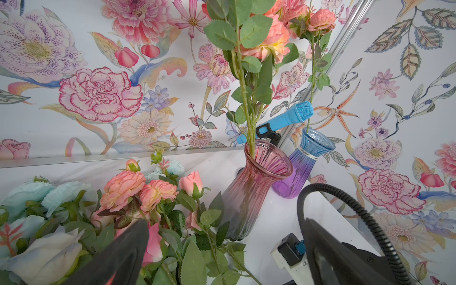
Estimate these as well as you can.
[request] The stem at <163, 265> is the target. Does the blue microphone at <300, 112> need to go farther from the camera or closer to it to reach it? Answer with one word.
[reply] closer
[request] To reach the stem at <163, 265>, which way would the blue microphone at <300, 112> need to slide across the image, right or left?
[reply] left
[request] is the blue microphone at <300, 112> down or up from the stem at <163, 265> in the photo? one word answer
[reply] up
